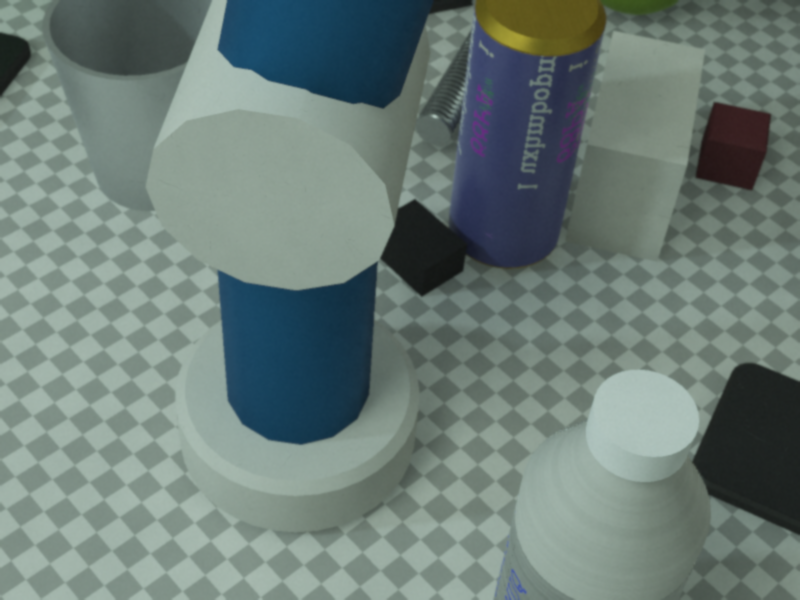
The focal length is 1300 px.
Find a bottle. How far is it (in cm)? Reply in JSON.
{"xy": [611, 501], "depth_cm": 37.6}
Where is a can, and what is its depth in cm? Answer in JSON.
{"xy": [522, 125], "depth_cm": 53.3}
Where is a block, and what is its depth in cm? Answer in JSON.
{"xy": [637, 146], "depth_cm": 57.2}
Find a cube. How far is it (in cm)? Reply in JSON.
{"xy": [733, 146], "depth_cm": 63.0}
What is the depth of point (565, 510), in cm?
38.5
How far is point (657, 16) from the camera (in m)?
0.735
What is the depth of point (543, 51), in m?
0.504
